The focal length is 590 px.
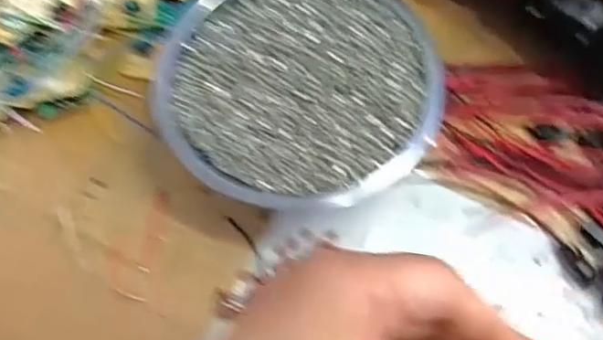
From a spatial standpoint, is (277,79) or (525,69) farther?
(525,69)

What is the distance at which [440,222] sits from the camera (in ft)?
1.057

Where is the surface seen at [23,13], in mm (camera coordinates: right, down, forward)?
(-158, -89, 343)

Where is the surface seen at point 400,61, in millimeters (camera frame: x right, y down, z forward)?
(53, -58, 310)

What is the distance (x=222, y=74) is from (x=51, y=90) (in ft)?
0.329

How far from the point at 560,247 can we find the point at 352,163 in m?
0.122

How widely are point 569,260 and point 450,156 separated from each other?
0.083 m

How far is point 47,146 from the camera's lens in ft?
1.116

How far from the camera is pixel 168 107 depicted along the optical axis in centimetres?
30.7

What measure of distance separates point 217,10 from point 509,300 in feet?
0.731

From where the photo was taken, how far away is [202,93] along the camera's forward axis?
310mm

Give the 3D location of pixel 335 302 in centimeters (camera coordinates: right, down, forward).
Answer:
(1.0, 3.7, 16.5)

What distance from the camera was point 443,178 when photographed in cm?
32.8

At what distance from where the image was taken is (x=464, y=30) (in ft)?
1.183

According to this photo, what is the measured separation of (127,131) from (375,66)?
0.486ft

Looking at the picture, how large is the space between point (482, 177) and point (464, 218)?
0.026m

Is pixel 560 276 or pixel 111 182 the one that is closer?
pixel 560 276

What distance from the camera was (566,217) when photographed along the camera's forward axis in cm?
31.3

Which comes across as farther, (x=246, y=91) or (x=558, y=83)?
(x=558, y=83)

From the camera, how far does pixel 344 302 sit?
0.165m

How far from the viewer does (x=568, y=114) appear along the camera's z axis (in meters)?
0.336
